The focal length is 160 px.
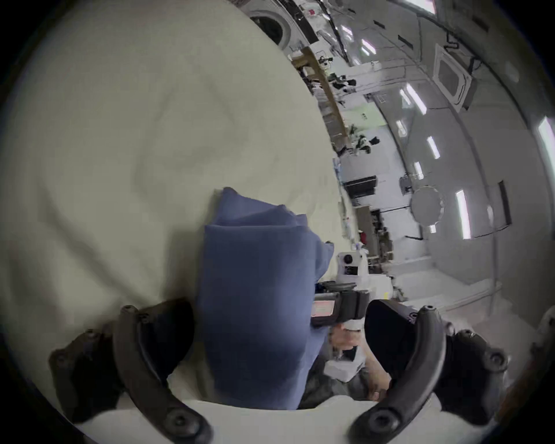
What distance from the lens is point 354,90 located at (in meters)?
2.872
